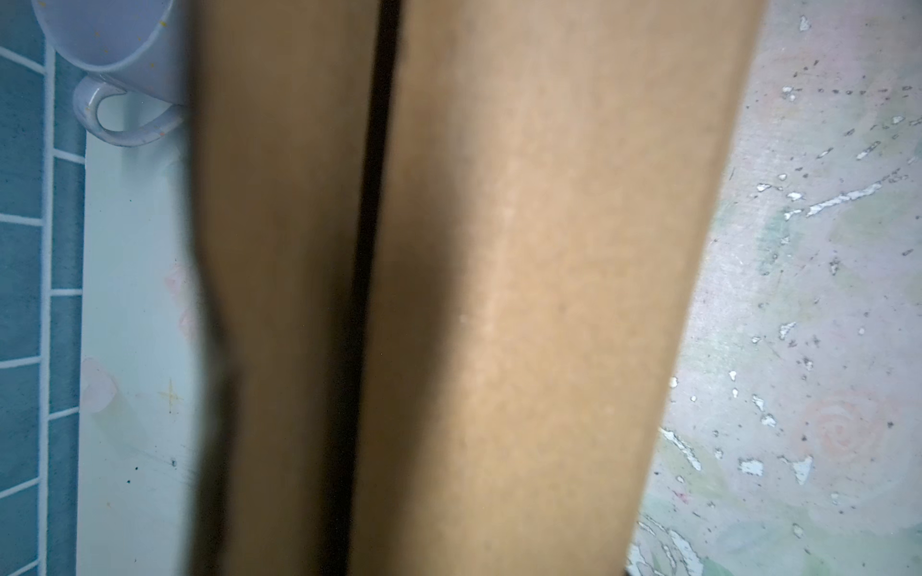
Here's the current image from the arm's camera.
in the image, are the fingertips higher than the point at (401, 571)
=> Yes.
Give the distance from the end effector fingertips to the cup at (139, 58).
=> Around 26.5 centimetres to the cup at (139, 58).
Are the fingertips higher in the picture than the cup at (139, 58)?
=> No.
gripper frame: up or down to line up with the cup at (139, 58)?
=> Move the gripper up.
